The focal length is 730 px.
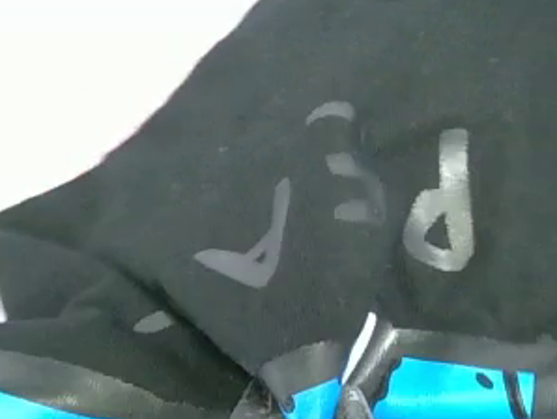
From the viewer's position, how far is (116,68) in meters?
0.478

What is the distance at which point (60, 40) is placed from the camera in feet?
1.505

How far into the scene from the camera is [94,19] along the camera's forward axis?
44.7cm

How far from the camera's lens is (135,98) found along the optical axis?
0.502m
